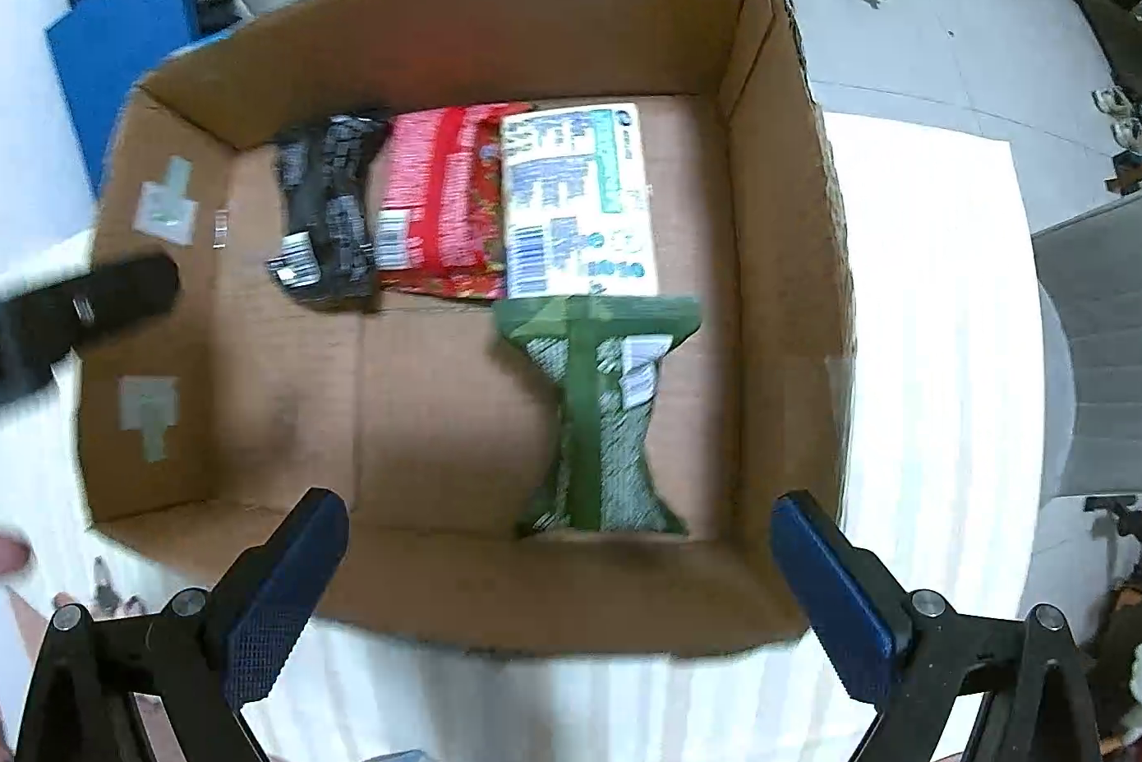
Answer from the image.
**Question:** Looking at this photo, what's the depth of the green packet at [599, 422], in cm? A rough figure will do. Say it as you would aloud.
**Answer:** Eighteen centimetres.

**Question:** How wide is the white-and-blue pack at [578, 200], so I know how far to open the claw, in cm? A rough figure will do. Say it as you would aloud.
**Answer:** Six centimetres.

**Question:** From the camera, how far is the cardboard box at [774, 249], in cm? A rough figure will do. Say it as you would aloud.
**Answer:** Nineteen centimetres.

**Question:** How distant is the white-and-blue pack at [578, 200] from the cardboard box at [774, 249], in cm? A rough figure will do. Say it as you would aloud.
**Answer:** Eight centimetres.

